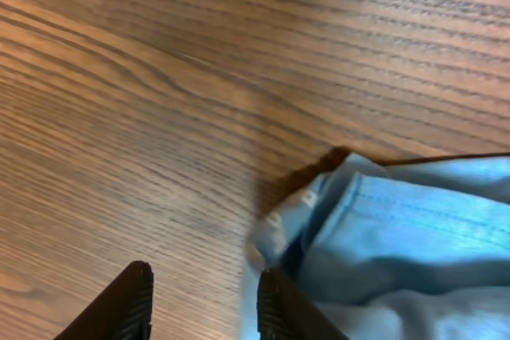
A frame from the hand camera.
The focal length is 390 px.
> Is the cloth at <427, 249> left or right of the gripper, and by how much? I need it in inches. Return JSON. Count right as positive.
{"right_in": 3.8}
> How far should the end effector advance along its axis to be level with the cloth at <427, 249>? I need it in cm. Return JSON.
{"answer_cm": 5.9}
